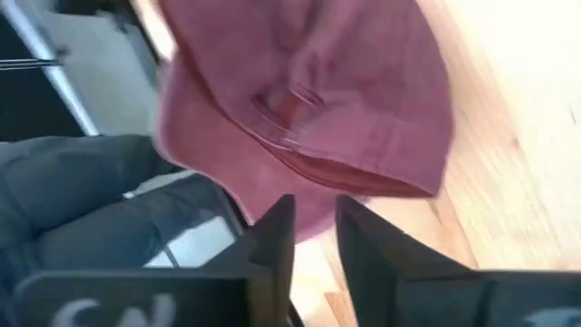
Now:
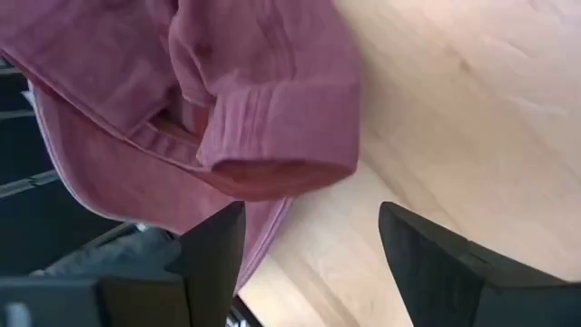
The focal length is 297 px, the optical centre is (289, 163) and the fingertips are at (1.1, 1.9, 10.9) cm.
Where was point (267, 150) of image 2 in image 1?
[382, 169]
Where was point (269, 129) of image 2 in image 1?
[387, 155]
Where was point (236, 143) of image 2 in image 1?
[356, 155]
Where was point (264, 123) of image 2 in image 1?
[385, 150]
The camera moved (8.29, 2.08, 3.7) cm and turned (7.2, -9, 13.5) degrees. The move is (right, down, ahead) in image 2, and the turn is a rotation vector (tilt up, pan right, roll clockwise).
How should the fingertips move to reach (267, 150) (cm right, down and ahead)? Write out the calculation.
Match in image 1: (382, 169)
Lens distortion: small
With the camera's turn undone = (382, 169) rotated by (-7.2, 9, -13.5) degrees = (440, 179)
Parallax in x = 440 - 267 = 173 px
Pixels from centre = 440 - 289 = 151 px
Depth = (focal length * move right - pixels from centre * move ahead) / parallax = (297 * 8.29 - 151 * 3.7) / 173 = (2462.13 - 558.7) / 173 = 1903.43 / 173 = 11.0 cm
Right of the camera = (x - centre x) * depth / focal length = (267 - 289) * 11.0 / 297 = -0.8 cm
Down from the camera = (y - centre y) * depth / focal length = (150 - 163) * 11.0 / 297 = -0.5 cm
From the fingertips = (right, down, depth) - fingertips = (-0.8, -0.5, 11.0) - (1.1, 1.9, 10.9) = (-1.9, -2.4, 0.1) cm
Between the fingers? no
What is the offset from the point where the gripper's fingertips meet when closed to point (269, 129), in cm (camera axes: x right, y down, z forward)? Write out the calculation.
Match in image 1: (387, 155)
Lens distortion: small
With the camera's turn undone = (387, 155) rotated by (-7.2, 9, -13.5) degrees = (441, 163)
Parallax in x = 441 - 269 = 172 px
Pixels from centre = 441 - 289 = 152 px
Depth = (focal length * move right - pixels from centre * move ahead) / parallax = (297 * 8.29 - 152 * 3.7) / 172 = (2462.13 - 562.4) / 172 = 1899.73 / 172 = 11.0 cm
Right of the camera = (x - centre x) * depth / focal length = (269 - 289) * 11.0 / 297 = -0.7 cm
Down from the camera = (y - centre y) * depth / focal length = (129 - 163) * 11.0 / 297 = -1.3 cm
From the fingertips = (right, down, depth) - fingertips = (-0.7, -1.3, 11.0) - (1.1, 1.9, 10.9) = (-1.8, -3.2, 0.1) cm
Between the fingers? no
